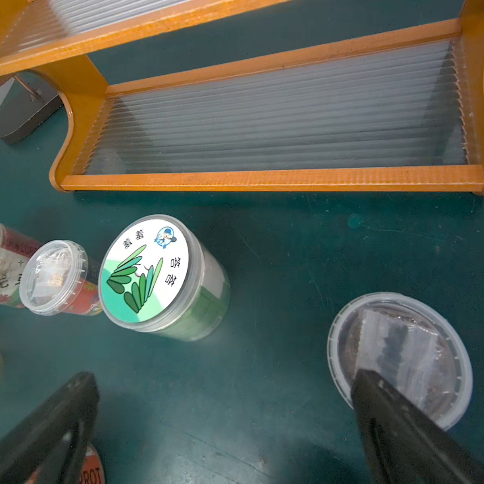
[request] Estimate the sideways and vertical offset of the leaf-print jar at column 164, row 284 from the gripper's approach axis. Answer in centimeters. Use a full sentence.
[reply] Move the gripper 4.2 centimetres to the left and 2.8 centimetres down.
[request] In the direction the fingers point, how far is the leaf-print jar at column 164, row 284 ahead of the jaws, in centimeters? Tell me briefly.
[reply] 9.6 centimetres from the fingertips.
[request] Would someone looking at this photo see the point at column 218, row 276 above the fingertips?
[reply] Yes.
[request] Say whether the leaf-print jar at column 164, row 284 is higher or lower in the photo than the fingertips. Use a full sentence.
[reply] The leaf-print jar at column 164, row 284 is higher in the photo.
